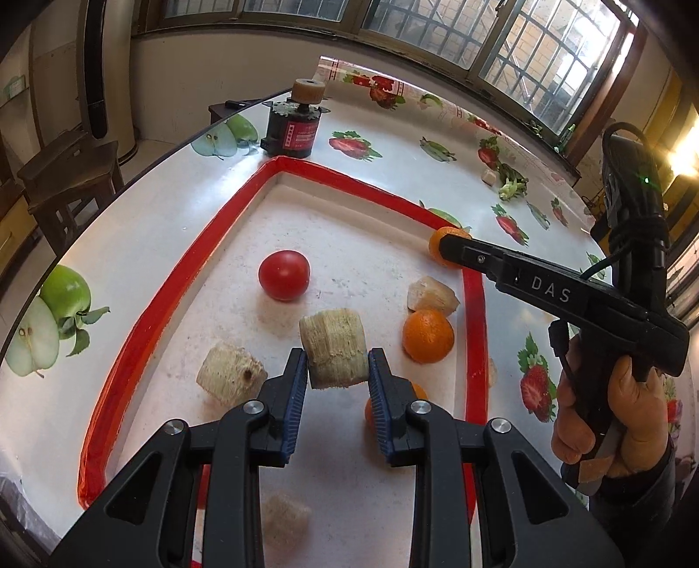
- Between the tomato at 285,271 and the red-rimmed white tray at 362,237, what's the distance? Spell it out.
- Ten centimetres
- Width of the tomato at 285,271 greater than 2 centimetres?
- Yes
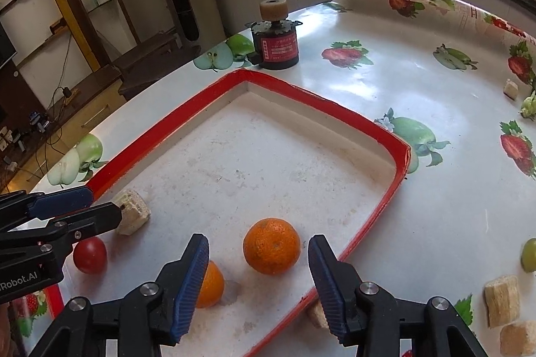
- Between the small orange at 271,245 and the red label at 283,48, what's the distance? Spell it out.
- Twenty-five centimetres
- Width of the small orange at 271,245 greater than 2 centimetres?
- Yes
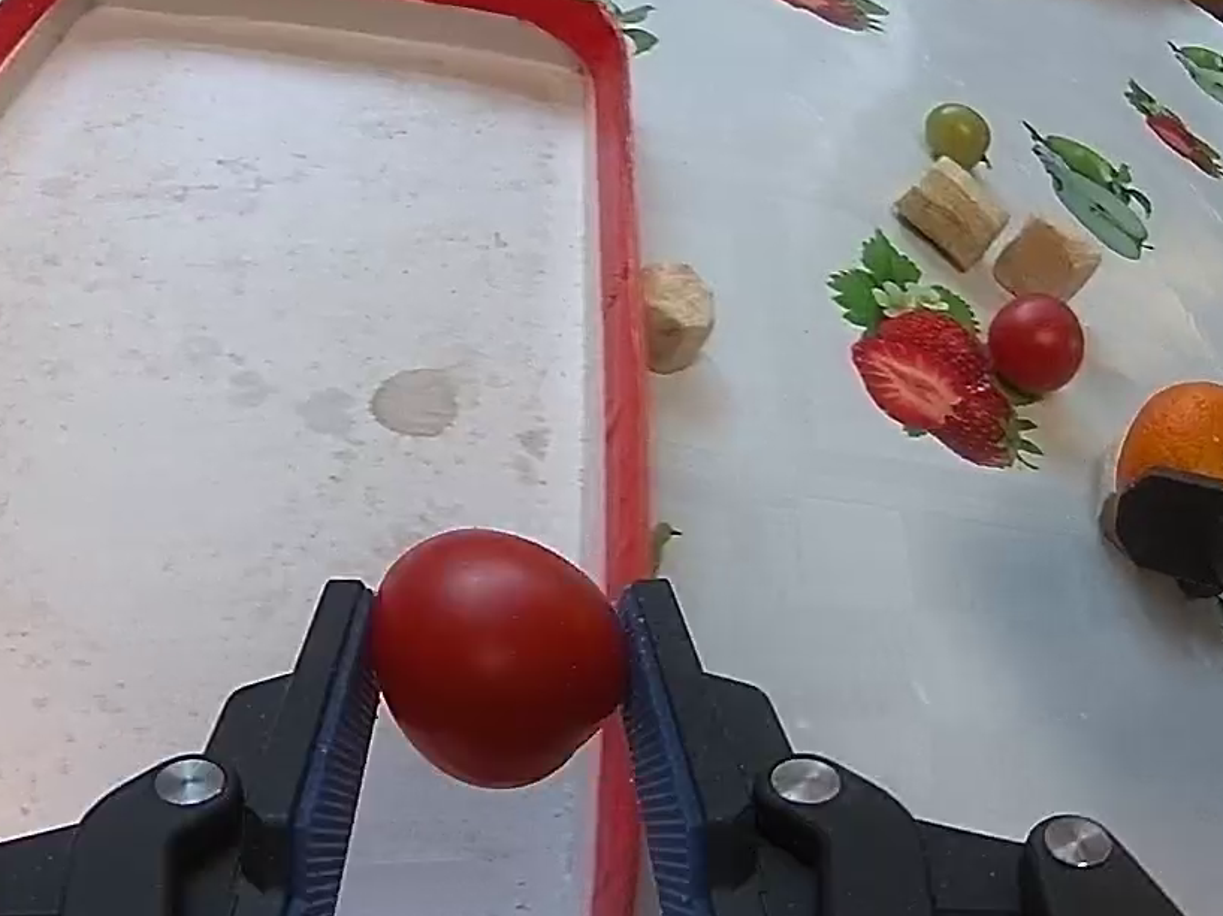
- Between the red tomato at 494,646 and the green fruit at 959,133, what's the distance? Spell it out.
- Thirty-one centimetres
